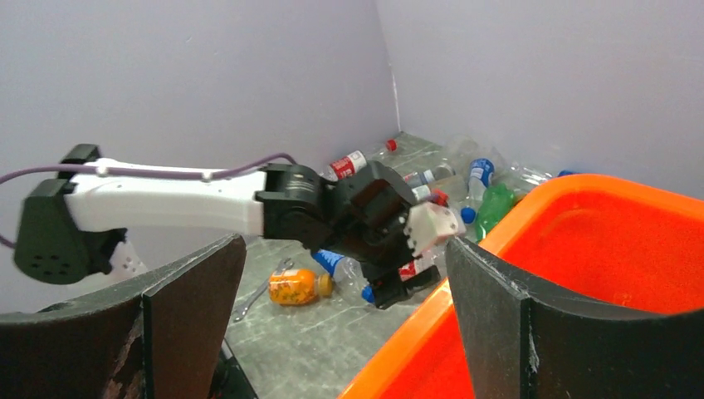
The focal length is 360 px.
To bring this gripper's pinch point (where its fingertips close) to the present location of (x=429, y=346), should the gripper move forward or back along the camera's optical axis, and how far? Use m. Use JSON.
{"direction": "forward", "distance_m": 0.059}

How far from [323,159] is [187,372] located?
88.6cm

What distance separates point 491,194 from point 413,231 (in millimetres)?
339

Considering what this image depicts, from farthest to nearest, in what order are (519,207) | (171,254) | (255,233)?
(171,254) > (255,233) > (519,207)

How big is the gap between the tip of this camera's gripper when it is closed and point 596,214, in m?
0.216

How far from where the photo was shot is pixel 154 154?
0.706 m

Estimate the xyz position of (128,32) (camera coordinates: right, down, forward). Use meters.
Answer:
(-0.395, -0.283, 0.612)

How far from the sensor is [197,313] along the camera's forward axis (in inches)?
4.18

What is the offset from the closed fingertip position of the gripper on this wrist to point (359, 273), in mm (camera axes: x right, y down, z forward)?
(7, 134, 585)

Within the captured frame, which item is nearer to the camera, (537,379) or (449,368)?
(537,379)

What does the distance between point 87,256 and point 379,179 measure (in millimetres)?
313

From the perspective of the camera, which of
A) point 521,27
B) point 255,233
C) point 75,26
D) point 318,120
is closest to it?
point 255,233

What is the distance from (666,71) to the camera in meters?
0.521

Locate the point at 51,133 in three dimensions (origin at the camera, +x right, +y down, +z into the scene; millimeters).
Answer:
(-514, -108, 595)

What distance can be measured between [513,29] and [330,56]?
412 mm

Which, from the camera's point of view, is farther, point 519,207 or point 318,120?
point 318,120

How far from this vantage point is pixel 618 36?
1.787 ft

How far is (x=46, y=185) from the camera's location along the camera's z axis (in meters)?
0.329

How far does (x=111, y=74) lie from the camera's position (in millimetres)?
617

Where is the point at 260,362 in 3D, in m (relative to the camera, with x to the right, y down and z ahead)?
(-0.176, 0.295, 0.642)

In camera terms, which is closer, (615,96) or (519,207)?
(519,207)

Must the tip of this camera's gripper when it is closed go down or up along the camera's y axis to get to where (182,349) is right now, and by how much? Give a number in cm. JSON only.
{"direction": "down", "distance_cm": 2.3}

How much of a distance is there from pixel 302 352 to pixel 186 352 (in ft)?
1.929

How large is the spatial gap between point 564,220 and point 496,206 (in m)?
0.459

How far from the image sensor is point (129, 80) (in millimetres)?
636

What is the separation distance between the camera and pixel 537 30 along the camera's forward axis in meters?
0.635

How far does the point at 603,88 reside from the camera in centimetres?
60.0
